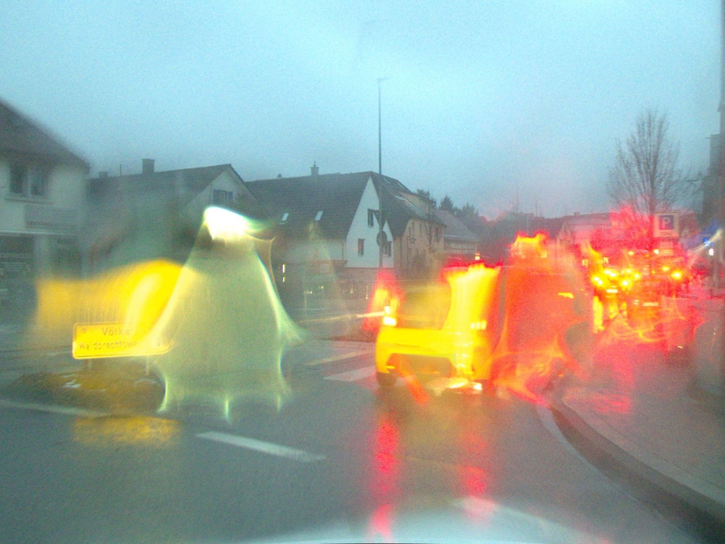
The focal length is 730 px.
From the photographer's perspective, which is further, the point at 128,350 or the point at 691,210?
the point at 691,210

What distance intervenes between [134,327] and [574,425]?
19.3 ft

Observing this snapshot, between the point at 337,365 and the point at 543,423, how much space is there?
5.31 m

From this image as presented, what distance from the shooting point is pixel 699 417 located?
7749mm

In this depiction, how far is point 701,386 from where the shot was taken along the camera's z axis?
8.59 m

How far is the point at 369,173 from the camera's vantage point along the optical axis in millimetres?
61396

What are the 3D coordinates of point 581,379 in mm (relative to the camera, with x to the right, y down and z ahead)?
(3417, 1602, 11396)

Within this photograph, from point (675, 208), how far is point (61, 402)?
21.5 meters

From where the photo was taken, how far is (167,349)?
10152 millimetres

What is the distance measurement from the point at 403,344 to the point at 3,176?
27853 mm

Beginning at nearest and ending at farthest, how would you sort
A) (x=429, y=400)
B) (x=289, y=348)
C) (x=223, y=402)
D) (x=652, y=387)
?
1. (x=223, y=402)
2. (x=429, y=400)
3. (x=652, y=387)
4. (x=289, y=348)

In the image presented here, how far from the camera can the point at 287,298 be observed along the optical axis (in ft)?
101

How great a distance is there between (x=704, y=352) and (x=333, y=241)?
164 feet

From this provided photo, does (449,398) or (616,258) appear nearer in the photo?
(449,398)

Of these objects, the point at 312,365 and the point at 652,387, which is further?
the point at 312,365

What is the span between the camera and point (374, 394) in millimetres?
9823

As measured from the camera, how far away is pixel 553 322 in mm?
20902

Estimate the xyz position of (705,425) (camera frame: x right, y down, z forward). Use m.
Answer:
(3.42, 1.46, 7.24)

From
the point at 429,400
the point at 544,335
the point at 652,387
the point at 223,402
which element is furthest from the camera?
the point at 544,335

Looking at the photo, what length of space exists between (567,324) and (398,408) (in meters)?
12.6

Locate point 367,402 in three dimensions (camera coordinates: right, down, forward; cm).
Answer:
(7, 157, 927)

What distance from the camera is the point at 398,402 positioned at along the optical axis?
9447mm

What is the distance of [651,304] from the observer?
26.0 m
